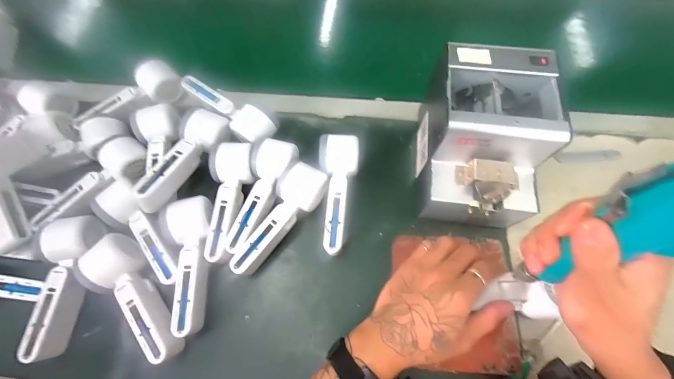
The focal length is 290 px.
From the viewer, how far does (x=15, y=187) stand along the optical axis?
1.241ft

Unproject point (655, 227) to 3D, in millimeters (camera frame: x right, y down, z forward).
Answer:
(185, 22, 170)

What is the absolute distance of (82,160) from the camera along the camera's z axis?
0.433 m

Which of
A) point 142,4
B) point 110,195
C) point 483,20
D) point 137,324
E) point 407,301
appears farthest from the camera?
point 483,20

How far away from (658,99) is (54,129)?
1387 mm

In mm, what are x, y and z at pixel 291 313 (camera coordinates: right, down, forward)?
(-58, 158, 374)

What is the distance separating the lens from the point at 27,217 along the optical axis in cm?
37.5

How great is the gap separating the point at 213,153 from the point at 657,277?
44.5 cm

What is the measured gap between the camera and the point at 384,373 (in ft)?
0.899

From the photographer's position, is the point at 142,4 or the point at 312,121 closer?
the point at 312,121

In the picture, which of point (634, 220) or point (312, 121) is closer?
point (634, 220)

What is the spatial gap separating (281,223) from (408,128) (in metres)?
0.246

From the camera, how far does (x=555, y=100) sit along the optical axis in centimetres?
31.6

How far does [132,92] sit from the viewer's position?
452 millimetres

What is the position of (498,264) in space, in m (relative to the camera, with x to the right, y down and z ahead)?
(0.171, 0.079, 0.311)

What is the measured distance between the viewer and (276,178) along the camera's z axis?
0.402 m

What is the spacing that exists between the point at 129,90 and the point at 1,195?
0.674 feet

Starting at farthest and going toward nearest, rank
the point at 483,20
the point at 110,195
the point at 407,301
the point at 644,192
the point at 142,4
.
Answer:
1. the point at 483,20
2. the point at 142,4
3. the point at 110,195
4. the point at 407,301
5. the point at 644,192

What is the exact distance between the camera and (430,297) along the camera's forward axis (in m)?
0.283

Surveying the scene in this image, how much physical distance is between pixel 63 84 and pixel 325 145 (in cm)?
46.0

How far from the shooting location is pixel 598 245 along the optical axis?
193 mm

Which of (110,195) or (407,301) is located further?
(110,195)

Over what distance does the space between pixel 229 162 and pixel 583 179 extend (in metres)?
0.519
